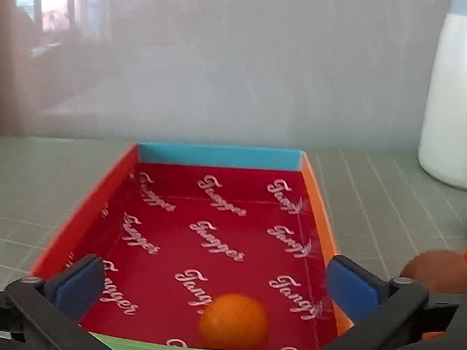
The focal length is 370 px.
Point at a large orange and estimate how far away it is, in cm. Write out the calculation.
Location: (234, 321)
Endpoints: (199, 322), (267, 322)
Size in pixels = 267 − 199 = 68 px
Physical size ≈ 3.6 cm
Depth = focal length × physical size / size in pixels = 370 × 3.6 / 68 = 19.6 cm
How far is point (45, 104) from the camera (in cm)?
58.5
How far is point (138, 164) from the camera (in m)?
0.37
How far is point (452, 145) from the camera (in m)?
0.39
